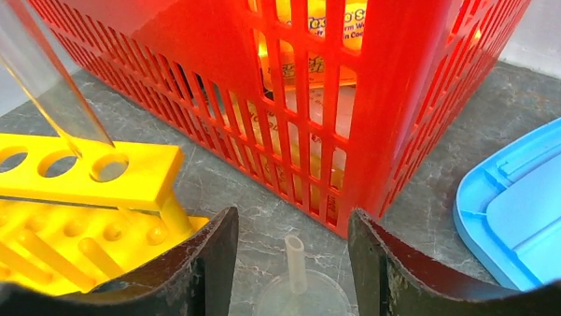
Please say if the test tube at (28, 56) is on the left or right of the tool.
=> Left
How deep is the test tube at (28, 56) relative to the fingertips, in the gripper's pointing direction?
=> 4.2 cm
